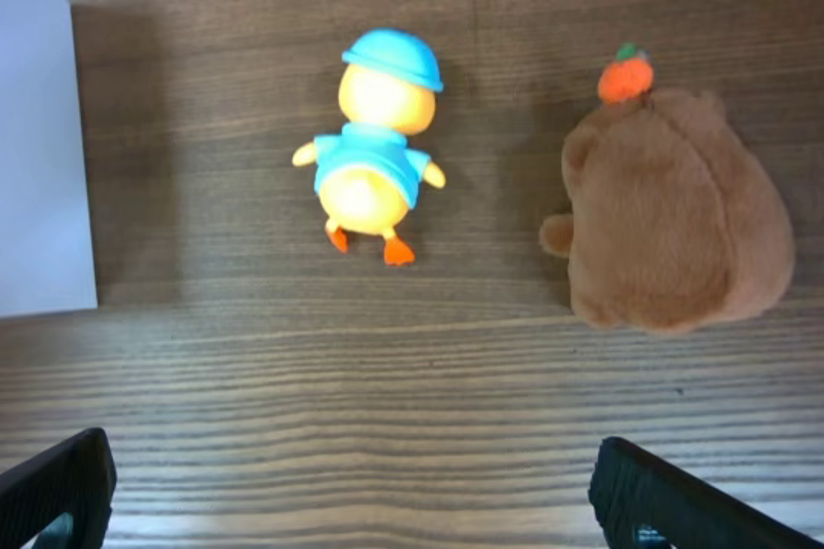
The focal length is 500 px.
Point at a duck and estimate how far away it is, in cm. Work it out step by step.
Pixel: (371, 173)
Edges: (337, 248), (422, 40)
Span in the image = √((422 - 337)² + (248 - 40)²) = 225 px
Physical span ≈ 11.4 cm
Distance = focal length × physical span / span in the image = 500 × 11.4 / 225 = 25.3 cm
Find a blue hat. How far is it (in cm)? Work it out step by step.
Pixel: (388, 51)
Edges: (356, 41), (438, 67)
Span in the image = √((438 - 356)² + (67 - 41)²) = 86 px
Physical span ≈ 4.3 cm
Distance = focal length × physical span / span in the image = 500 × 4.3 / 86 = 25.0 cm
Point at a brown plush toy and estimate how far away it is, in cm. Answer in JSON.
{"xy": [673, 238], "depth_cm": 19.3}
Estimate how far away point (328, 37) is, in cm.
28.8
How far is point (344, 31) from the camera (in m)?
0.29
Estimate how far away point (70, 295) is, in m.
0.28
